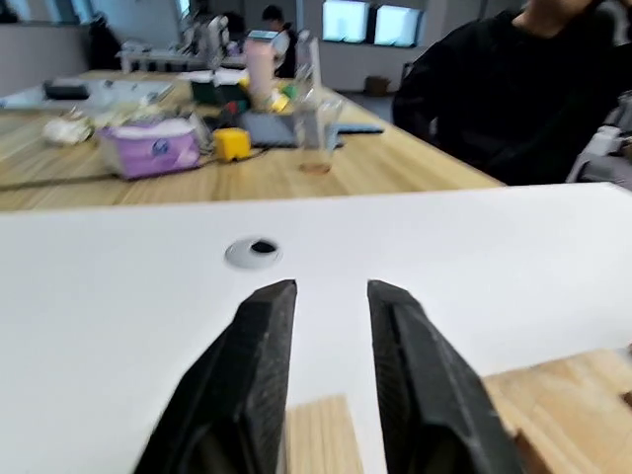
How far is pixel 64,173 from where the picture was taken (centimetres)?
46.5

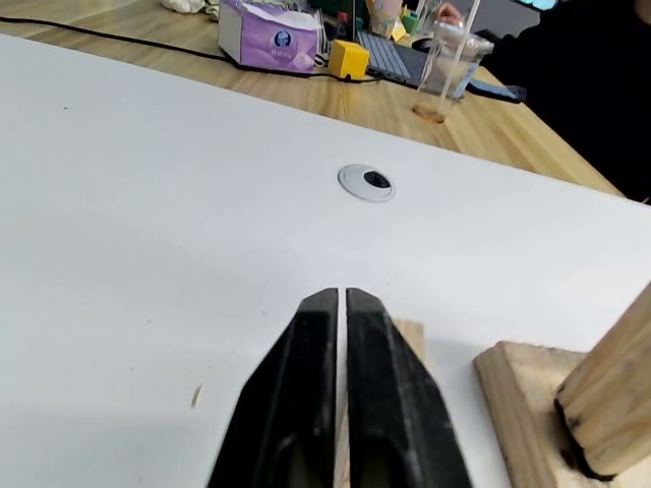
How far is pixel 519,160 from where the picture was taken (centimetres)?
48.7

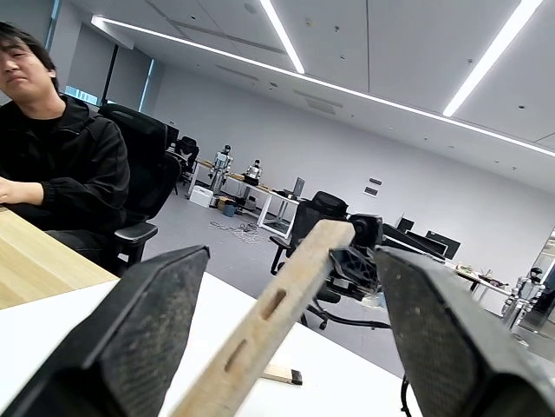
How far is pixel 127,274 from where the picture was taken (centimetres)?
6.8

